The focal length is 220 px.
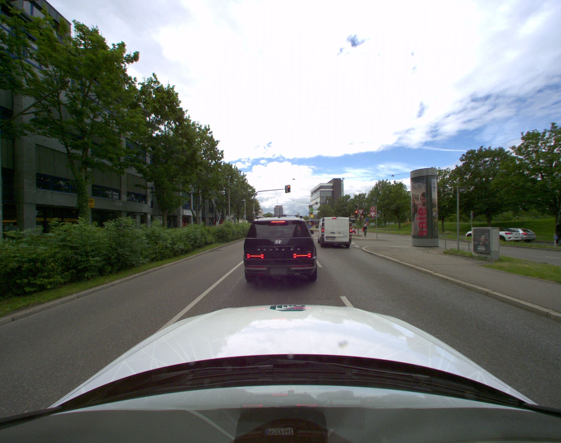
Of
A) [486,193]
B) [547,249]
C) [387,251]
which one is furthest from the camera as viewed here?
[486,193]

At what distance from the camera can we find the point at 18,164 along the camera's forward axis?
13.2 meters

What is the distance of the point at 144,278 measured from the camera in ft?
23.0

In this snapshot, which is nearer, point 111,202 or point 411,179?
point 411,179

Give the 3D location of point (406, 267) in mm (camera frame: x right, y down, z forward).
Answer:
(4207, 1534, 7159)

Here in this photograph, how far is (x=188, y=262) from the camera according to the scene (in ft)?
31.9

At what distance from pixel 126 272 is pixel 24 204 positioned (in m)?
12.0

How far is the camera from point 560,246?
15.8 metres

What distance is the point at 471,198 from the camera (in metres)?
33.9

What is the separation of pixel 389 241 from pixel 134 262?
21.1m

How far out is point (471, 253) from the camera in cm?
852

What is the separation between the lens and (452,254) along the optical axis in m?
9.26

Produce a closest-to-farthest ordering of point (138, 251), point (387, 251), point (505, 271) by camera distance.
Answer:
point (505, 271) → point (138, 251) → point (387, 251)

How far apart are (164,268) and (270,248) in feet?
18.5

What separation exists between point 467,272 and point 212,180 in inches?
1004

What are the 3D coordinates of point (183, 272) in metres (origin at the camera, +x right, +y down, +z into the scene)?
(-3.27, 1.72, 7.41)

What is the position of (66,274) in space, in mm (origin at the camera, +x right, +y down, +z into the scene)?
(-5476, 1350, 5667)

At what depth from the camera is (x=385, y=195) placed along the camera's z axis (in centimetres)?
4408

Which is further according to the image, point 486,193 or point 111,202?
point 486,193

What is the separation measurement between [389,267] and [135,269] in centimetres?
891

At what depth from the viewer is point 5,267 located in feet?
14.9

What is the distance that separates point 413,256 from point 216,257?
892 cm
